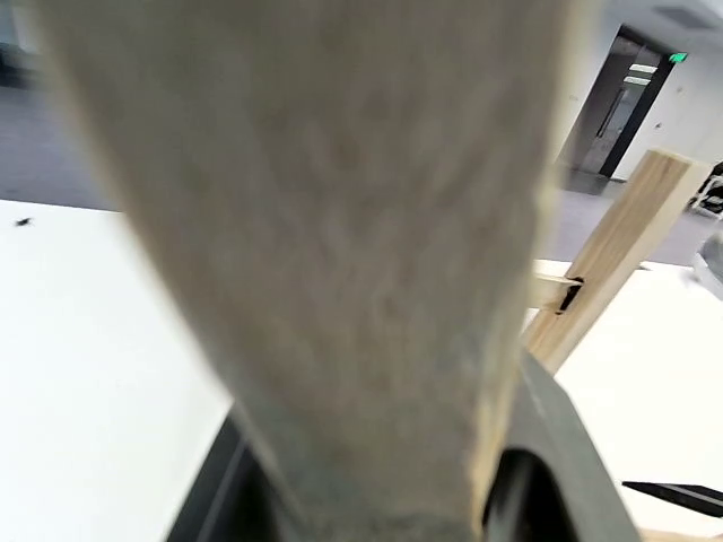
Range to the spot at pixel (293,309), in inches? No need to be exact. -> 2 in
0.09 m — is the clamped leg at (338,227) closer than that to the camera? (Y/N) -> Y
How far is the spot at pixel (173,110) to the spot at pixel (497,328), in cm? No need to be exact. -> 5 cm
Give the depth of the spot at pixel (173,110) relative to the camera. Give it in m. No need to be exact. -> 0.04 m
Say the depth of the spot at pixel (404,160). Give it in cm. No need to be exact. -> 4 cm
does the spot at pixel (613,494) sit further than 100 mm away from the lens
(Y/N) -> N
